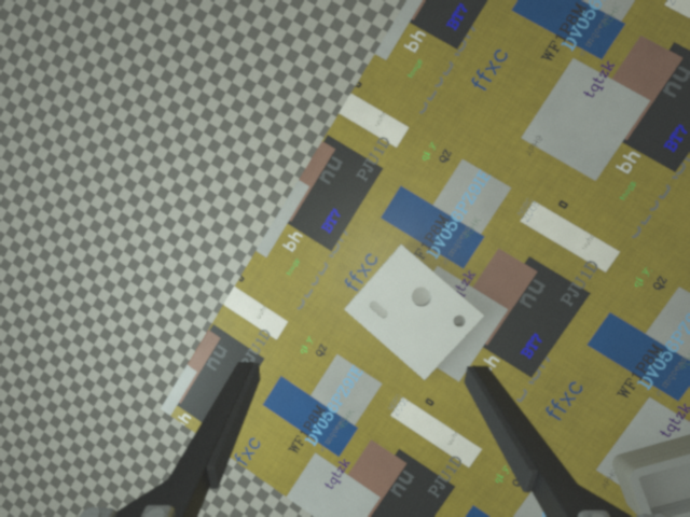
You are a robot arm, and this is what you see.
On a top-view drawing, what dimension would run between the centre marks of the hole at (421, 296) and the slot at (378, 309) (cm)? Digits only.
4.2
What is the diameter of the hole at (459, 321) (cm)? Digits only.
1.1
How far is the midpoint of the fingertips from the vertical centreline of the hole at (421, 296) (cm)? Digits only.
5.3
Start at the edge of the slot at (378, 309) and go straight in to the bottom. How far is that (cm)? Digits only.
0.3
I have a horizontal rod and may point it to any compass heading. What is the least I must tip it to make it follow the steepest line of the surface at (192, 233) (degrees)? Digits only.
0
